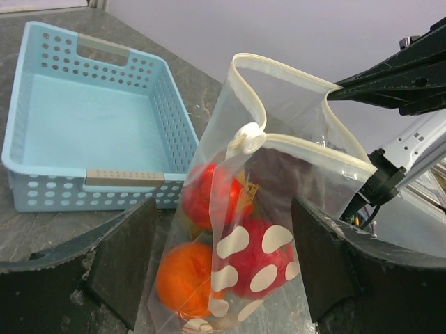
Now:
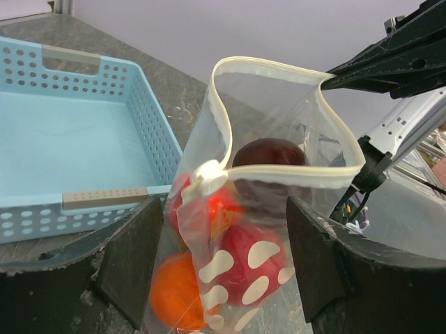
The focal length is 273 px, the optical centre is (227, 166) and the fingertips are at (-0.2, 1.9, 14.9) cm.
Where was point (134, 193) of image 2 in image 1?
[151, 177]
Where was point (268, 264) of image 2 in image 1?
[279, 254]
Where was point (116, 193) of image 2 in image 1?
[135, 174]
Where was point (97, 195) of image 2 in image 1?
[117, 174]
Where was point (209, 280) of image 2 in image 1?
[224, 256]
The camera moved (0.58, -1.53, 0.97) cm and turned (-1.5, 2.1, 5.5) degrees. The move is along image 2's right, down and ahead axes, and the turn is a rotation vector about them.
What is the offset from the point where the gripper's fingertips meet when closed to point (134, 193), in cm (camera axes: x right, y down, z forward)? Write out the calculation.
Match in image 1: (151, 177)
Lens distortion: small
With the camera's turn undone = (151, 177) rotated by (1.5, -2.1, -5.5) degrees = (141, 178)
Parallax in y = 178 − 193 = -15 px
Pixels from centre = 178 − 166 = 12 px
Depth = (focal length × move down − pixels from centre × move ahead) ÷ parallax = (273 × (-1.53) − 12 × 0.97) ÷ (-15) = (-417.69 − 11.64) ÷ (-15) = -429.33 ÷ (-15) = 28.6 cm
Right of the camera = (x − centre x) × depth ÷ focal length = (134 − 227) × 28.6 ÷ 273 = -9.7 cm
Down from the camera = (y − centre y) × depth ÷ focal length = (193 − 166) × 28.6 ÷ 273 = 2.8 cm
From the fingertips = (right, down, depth) − fingertips = (-9.7, 2.8, 28.6) − (-0.2, 1.9, 14.9) = (-9.5, 0.9, 13.7) cm
Between the fingers? no
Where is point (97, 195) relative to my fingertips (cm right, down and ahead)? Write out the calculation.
Match in image 1: (117, 174)
Lens distortion: small
With the camera's turn undone = (117, 174) rotated by (1.5, -2.1, -5.5) degrees = (106, 178)
Parallax in y = 178 − 195 = -17 px
Pixels from centre = 178 − 166 = 12 px
Depth = (focal length × move down − pixels from centre × move ahead) ÷ parallax = (273 × (-1.53) − 12 × 0.97) ÷ (-17) = (-417.69 − 11.64) ÷ (-17) = -429.33 ÷ (-17) = 25.3 cm
Right of the camera ≈ -12.2 cm
Down from the camera ≈ 2.7 cm
From the fingertips = (right, down, depth) − fingertips = (-12.2, 2.7, 25.3) − (-0.2, 1.9, 14.9) = (-12.0, 0.8, 10.4) cm
Between the fingers? no
